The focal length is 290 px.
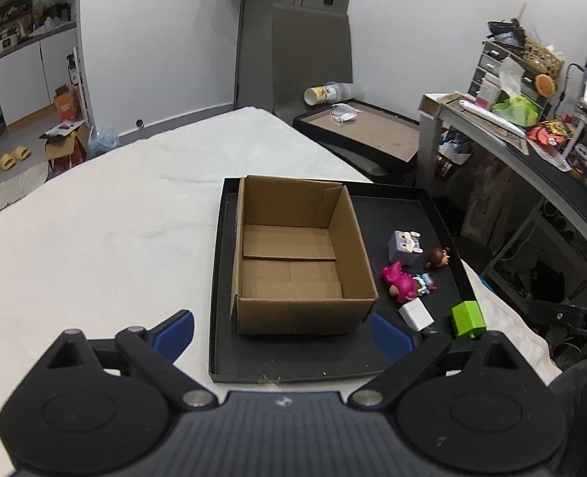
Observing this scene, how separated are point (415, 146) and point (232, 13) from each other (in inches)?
51.35

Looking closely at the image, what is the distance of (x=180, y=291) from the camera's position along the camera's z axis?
0.375 meters

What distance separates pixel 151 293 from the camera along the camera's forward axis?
0.365 metres

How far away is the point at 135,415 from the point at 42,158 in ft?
6.431

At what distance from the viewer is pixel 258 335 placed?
347 mm

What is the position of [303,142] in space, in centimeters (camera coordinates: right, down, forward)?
(2.5, -23.4, 68.4)

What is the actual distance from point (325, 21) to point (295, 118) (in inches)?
18.41

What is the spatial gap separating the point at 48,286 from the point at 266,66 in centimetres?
145.5

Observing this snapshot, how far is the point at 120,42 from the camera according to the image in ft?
3.258

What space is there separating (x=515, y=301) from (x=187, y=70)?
6.036ft

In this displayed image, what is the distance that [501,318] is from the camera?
1.311 ft

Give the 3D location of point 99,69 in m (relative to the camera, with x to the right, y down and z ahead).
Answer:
(-0.948, -0.844, 1.012)

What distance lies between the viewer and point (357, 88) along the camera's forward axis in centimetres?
100.7

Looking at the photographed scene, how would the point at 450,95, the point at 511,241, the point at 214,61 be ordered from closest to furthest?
1. the point at 450,95
2. the point at 511,241
3. the point at 214,61

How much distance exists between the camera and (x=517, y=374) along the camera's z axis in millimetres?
56

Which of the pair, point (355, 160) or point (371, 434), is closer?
point (371, 434)

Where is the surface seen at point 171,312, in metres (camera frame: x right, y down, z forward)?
(-0.161, 0.097, 0.351)

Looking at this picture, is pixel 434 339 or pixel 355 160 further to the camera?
pixel 355 160

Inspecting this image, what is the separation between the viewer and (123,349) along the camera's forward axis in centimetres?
7.4

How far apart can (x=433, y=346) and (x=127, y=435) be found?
0.087 m

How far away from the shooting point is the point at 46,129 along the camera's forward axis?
1448mm

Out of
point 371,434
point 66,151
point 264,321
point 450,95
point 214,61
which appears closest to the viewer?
point 371,434

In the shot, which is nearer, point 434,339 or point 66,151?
point 434,339
